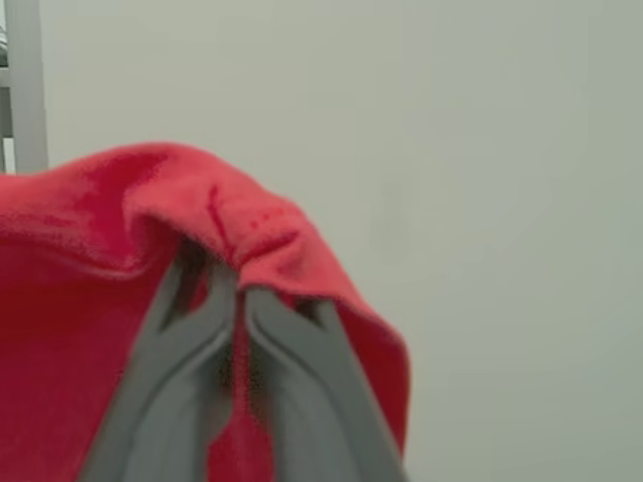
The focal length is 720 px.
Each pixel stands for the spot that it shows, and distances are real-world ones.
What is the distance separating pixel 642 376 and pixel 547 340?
7.7 cm

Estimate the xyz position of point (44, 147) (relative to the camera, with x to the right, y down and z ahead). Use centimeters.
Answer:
(-23.3, -7.7, 57.6)

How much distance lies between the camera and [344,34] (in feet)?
1.822

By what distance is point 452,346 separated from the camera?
2.003 ft

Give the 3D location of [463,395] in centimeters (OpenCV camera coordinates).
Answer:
(11.2, 12.3, 62.0)

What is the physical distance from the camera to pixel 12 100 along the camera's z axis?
0.569 meters

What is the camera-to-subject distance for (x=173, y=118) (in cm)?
57.1

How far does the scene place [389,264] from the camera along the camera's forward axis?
1.955ft

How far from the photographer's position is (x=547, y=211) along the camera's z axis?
585mm

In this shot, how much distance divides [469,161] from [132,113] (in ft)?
0.888

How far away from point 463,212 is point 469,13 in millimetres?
153

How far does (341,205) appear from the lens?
585mm

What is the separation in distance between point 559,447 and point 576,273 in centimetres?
14.5

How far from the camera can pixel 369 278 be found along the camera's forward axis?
599 millimetres

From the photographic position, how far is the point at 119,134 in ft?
1.876

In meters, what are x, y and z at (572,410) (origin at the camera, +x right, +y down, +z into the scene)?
(0.196, 0.132, 0.621)
